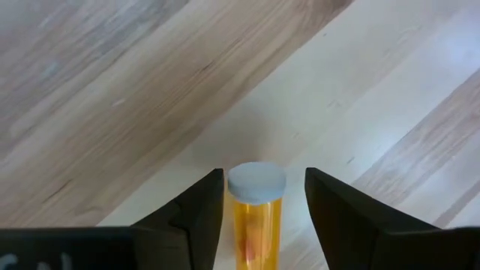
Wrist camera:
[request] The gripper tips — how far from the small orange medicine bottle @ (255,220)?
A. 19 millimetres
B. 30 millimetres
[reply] A. 19 millimetres
